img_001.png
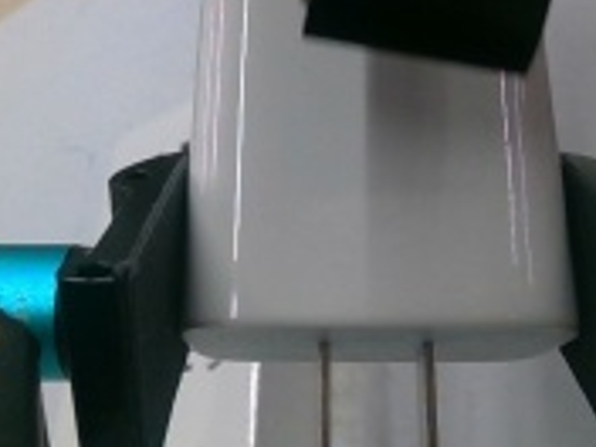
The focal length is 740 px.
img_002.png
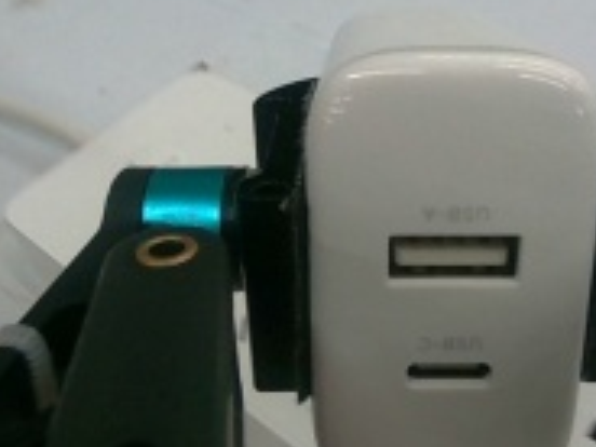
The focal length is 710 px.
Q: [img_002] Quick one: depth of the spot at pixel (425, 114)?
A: 2.9 inches
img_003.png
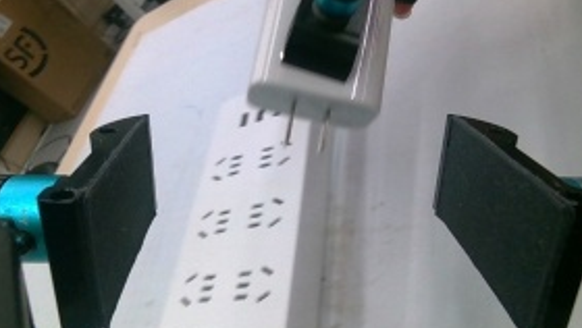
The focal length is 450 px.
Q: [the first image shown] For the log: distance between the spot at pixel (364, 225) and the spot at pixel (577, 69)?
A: 6.7 inches
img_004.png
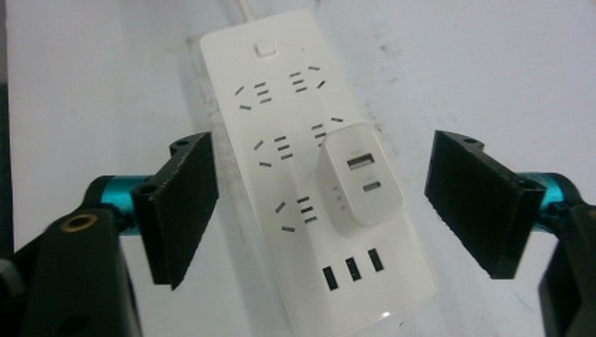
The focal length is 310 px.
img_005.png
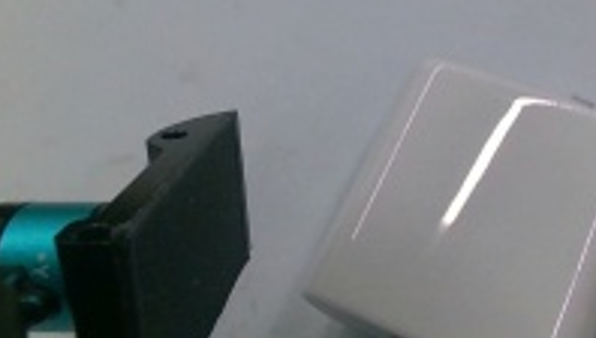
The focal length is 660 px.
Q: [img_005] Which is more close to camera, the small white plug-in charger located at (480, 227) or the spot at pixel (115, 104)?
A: The small white plug-in charger located at (480, 227)
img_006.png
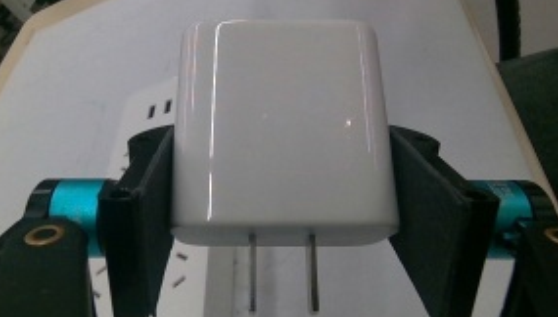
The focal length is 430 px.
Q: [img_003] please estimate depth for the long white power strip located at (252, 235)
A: 10.2 inches
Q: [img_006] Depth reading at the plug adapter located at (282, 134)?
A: 3.3 inches
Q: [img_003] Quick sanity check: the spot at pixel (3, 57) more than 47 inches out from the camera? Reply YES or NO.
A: YES
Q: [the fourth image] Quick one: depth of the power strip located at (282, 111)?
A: 7.9 inches
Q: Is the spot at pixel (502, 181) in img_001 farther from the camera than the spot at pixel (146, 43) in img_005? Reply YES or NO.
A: NO
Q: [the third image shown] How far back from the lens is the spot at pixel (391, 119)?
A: 11.5 inches
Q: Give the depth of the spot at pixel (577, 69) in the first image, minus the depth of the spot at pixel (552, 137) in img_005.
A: 4.9 inches
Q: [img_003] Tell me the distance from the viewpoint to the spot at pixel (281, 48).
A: 6.1 inches
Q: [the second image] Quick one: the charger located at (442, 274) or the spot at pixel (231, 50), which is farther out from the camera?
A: The spot at pixel (231, 50)
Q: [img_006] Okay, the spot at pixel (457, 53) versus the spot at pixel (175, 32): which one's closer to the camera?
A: The spot at pixel (457, 53)
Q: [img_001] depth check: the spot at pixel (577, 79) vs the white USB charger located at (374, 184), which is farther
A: The spot at pixel (577, 79)
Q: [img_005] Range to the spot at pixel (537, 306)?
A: 3.9 inches
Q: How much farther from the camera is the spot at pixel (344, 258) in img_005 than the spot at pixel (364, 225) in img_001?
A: 0.8 inches
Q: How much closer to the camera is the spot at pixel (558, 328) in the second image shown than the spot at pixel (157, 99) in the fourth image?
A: 6.0 inches
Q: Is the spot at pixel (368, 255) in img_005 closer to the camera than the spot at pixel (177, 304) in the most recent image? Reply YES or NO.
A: YES
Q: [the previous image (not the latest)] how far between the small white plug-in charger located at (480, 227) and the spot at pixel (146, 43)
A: 4.1 inches
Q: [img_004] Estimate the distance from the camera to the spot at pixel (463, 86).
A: 9.7 inches
